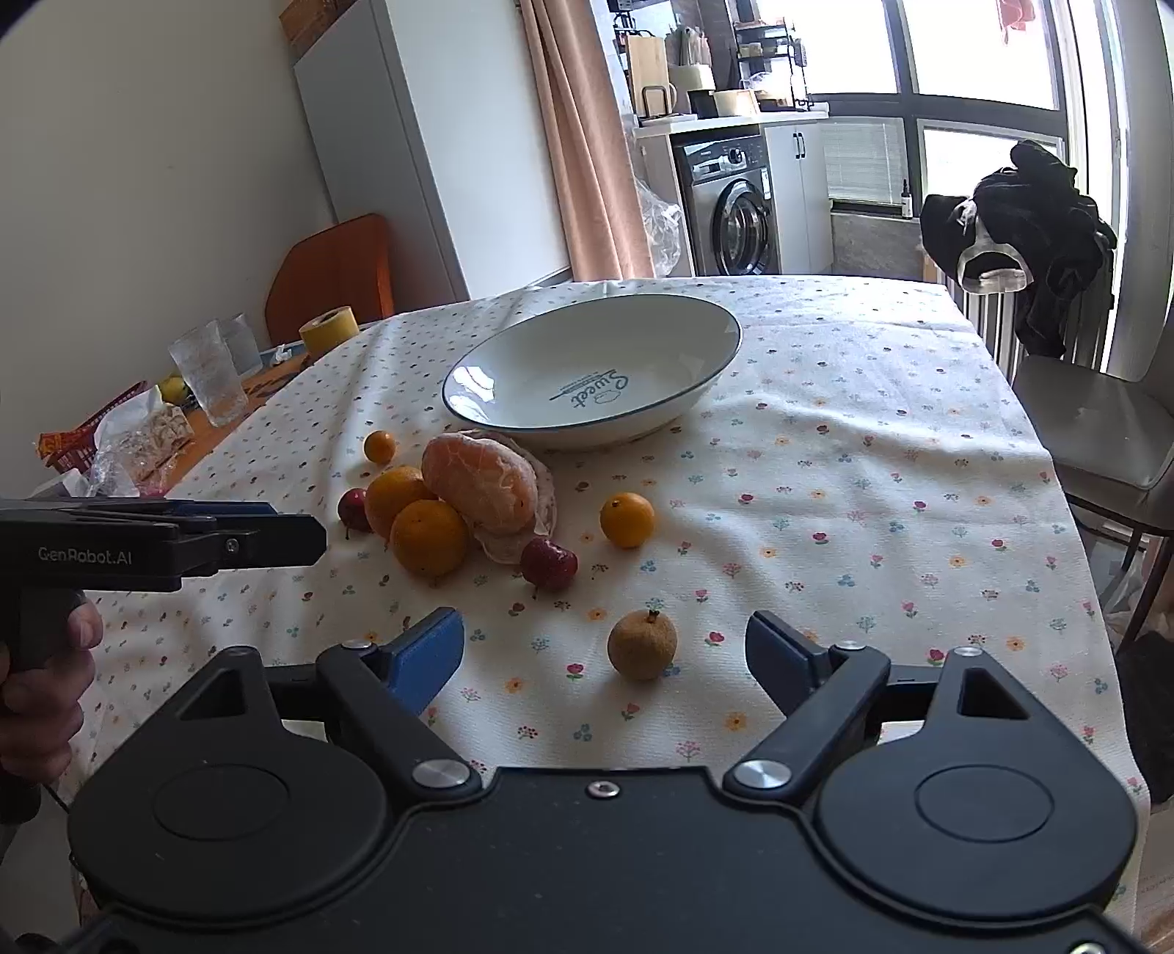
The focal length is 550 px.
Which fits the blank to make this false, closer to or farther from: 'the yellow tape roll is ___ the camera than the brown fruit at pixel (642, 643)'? closer to
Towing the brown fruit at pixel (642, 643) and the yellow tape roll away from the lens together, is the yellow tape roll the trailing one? no
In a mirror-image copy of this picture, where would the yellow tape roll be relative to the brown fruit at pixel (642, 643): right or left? right
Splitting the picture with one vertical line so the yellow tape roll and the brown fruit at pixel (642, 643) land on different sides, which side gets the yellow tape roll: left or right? left
